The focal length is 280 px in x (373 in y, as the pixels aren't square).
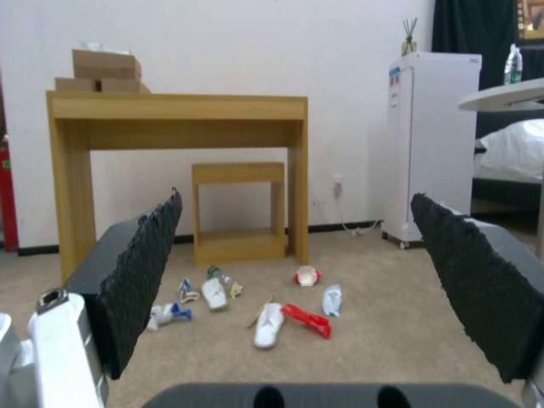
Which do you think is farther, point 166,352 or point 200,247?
point 200,247

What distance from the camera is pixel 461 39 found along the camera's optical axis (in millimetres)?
2441

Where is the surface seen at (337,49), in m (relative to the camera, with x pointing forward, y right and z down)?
(2.265, 0.547, -0.960)

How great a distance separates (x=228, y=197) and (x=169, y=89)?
0.76 meters

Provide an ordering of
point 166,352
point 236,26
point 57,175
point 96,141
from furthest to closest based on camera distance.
point 236,26 → point 96,141 → point 57,175 → point 166,352

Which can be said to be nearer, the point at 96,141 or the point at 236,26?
the point at 96,141

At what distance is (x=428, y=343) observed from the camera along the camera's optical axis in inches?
39.30

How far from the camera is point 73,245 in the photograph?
1.48m

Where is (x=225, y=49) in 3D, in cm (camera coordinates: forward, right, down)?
(209.0, -35.7, -88.5)

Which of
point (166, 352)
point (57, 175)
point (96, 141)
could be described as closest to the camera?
point (166, 352)

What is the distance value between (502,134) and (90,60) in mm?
3092

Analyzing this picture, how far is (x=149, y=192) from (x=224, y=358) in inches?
56.34

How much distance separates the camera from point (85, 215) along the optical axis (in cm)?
163.3

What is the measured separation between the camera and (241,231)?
2032 millimetres

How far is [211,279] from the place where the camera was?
1392 mm

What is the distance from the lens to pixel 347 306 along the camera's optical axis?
1.24 m

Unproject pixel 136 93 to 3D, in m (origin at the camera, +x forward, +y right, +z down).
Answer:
(1.408, -0.704, -0.427)

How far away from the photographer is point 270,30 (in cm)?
214.1

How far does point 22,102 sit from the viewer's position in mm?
1827

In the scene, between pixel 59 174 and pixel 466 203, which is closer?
pixel 59 174

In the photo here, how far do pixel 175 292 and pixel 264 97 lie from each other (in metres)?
0.93

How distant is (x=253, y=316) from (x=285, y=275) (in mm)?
418

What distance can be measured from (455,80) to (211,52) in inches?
68.67
